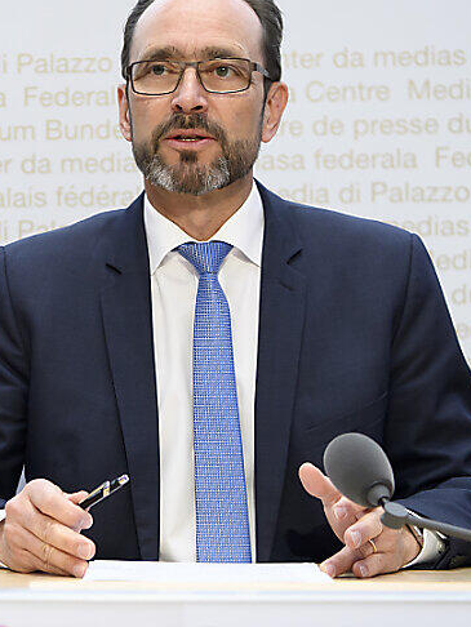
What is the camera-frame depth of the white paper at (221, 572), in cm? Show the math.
Edge pixels: (85, 572), (324, 572)
Real span across the view ≈ 22.9 cm
Apparent span = 324 - 85 = 239 px
Focal length ≈ 3370 px
Depth = focal length · real span / apparent span = 3370 · 22.9 / 239 = 322.9 cm
